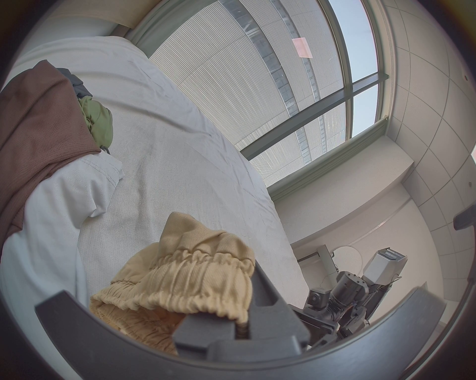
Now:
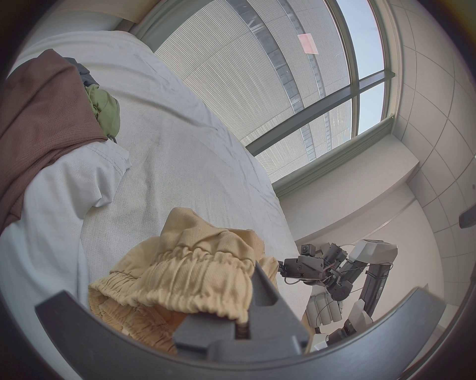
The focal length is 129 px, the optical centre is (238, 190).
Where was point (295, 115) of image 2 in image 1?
[290, 118]
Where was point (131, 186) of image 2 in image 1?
[124, 196]
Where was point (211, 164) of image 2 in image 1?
[204, 171]
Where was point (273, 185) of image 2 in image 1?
[268, 188]
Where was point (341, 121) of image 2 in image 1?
[335, 124]
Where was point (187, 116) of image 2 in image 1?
[180, 123]
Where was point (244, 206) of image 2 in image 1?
[237, 211]
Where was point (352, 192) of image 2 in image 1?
[347, 194]
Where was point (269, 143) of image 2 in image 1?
[263, 147]
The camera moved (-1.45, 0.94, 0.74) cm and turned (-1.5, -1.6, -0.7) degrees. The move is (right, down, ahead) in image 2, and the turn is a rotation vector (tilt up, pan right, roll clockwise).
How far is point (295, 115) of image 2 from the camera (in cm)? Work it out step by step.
Match in image 1: (290, 118)
Lens distortion: too large to triangulate
Depth ≈ 126.6 cm
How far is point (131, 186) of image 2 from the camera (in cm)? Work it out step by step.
Match in image 1: (124, 196)
Lens distortion: too large to triangulate
Depth ≈ 17.6 cm
